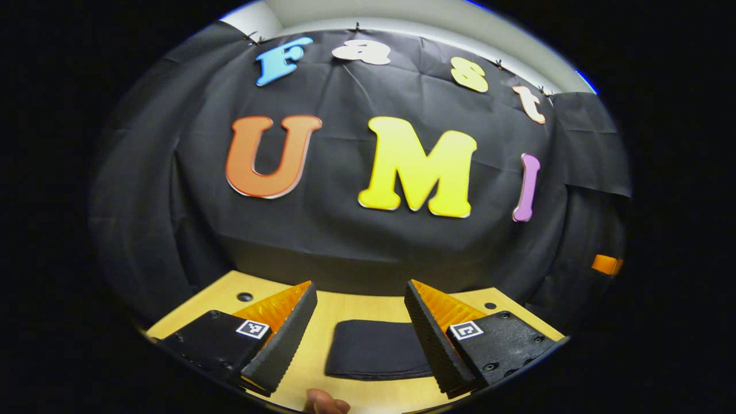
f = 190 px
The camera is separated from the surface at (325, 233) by 474 mm.
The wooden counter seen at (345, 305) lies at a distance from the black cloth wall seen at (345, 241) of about 246 mm.
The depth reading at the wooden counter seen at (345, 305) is 505 mm.
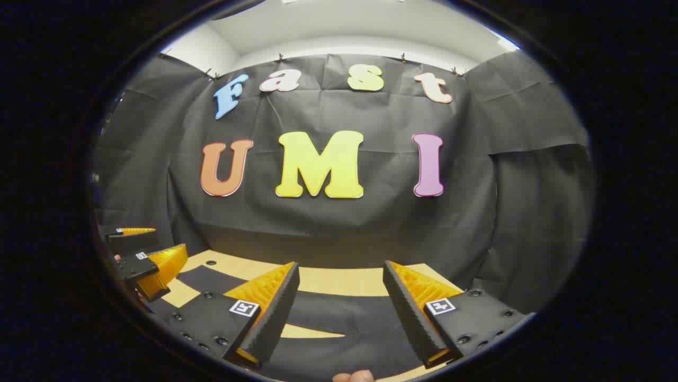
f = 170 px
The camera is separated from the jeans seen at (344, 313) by 369 mm.
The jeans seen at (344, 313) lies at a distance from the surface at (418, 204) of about 572 mm.
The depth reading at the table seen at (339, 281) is 590 mm.
